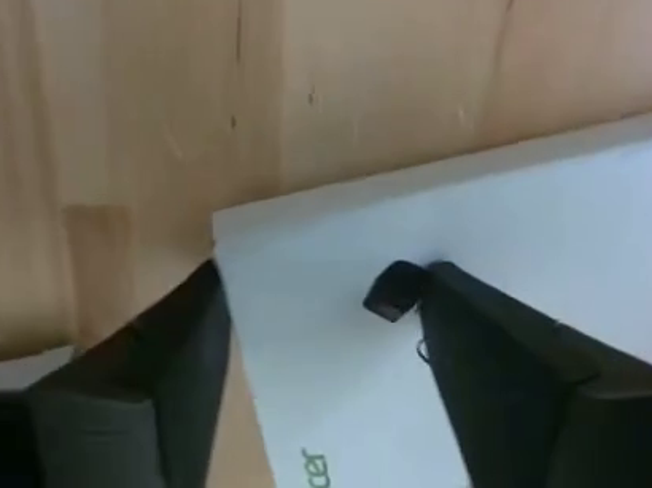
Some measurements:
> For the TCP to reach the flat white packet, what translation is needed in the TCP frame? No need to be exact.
Right 4 cm, up 1 cm and back 0 cm
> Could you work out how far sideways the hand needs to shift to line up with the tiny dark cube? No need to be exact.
Right 1 cm
